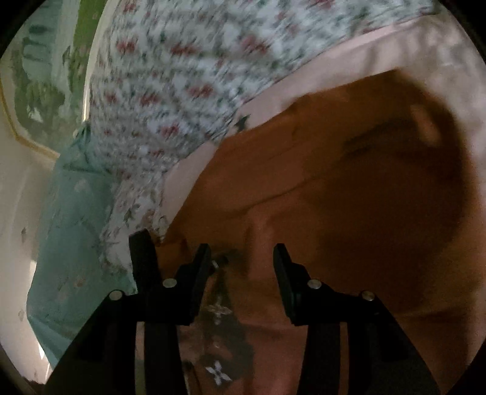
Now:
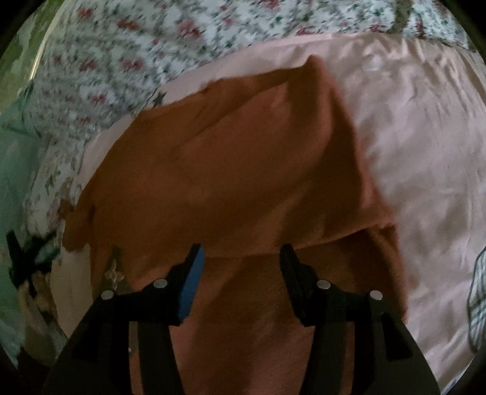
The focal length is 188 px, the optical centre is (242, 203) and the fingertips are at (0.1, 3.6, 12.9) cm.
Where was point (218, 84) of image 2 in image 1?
[305, 100]
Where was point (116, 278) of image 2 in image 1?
[221, 312]
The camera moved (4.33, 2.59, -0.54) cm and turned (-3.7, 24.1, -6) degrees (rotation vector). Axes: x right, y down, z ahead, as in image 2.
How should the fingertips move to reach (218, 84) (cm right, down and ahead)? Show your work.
Same point in image 1: (305, 100)
Lens distortion: too large to triangulate
Depth by eye: about 23.5 cm
Right of the camera: about -3.4 cm
Down from the camera: about -17.4 cm
From the fingertips = (right, down, depth) - fingertips = (-3.4, -17.4, 23.5) - (0.1, 3.6, 12.9) = (-3.5, -21.0, 10.6) cm
Is that point where the fingertips would close? no
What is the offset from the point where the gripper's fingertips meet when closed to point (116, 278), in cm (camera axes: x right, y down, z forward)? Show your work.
Same point in image 1: (221, 312)
Lens distortion: too large to triangulate
Depth by eye: about 23.1 cm
Right of the camera: about -19.7 cm
Down from the camera: about 11.8 cm
From the fingertips = (right, down, depth) - fingertips = (-19.7, 11.8, 23.1) - (0.1, 3.6, 12.9) = (-19.8, 8.2, 10.2) cm
Is that point where the fingertips would close? no
